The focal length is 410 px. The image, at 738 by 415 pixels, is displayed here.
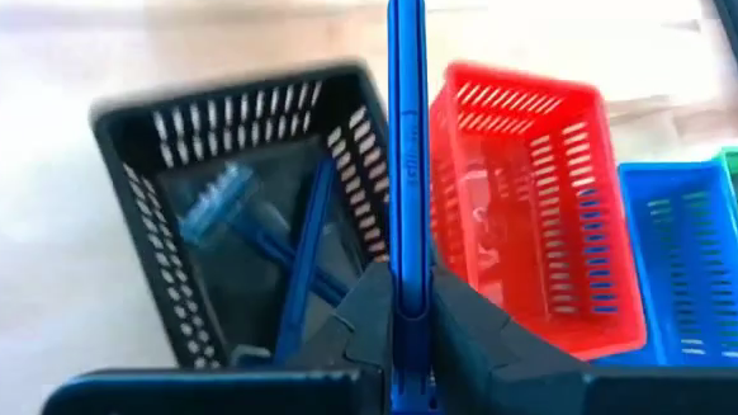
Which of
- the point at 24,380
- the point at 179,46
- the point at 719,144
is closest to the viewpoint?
the point at 24,380

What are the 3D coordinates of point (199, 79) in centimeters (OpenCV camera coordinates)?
(-8.9, -6.7, 21.6)

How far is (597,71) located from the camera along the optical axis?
0.346 m

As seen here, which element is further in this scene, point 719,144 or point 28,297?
point 719,144

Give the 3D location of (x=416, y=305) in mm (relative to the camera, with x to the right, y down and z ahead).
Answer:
(10, 21, 87)

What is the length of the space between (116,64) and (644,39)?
43.6 centimetres

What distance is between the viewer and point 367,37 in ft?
0.858

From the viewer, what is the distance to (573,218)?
253 mm

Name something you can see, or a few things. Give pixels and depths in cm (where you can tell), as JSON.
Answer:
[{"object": "black tray", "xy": [235, 226], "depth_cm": 20.4}, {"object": "thin blue stick", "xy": [406, 144]}]

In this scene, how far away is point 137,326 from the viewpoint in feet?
0.603

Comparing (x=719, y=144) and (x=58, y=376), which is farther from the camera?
(x=719, y=144)

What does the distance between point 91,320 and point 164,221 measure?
52 millimetres

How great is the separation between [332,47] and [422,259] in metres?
0.197

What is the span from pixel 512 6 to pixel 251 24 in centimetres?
20.7

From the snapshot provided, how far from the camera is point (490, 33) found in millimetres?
305

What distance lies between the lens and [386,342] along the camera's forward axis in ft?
0.216

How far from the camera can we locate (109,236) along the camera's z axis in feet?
0.613

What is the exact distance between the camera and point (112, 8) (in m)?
0.206
